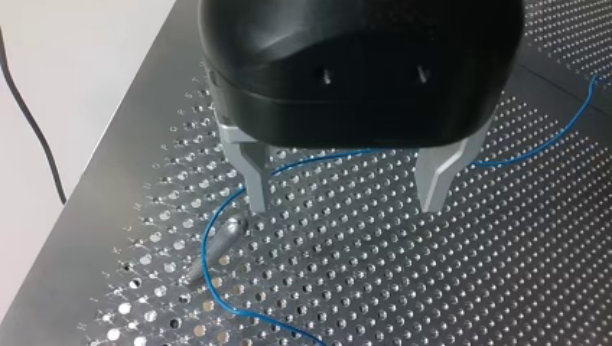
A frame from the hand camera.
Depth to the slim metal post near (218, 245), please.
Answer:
About 25.5 cm.
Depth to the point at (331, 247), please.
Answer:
About 42.5 cm.
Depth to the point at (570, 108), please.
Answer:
About 66.1 cm.
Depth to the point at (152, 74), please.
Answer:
About 41.5 cm.
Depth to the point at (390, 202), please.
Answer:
About 47.1 cm.
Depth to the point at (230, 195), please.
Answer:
About 40.3 cm.
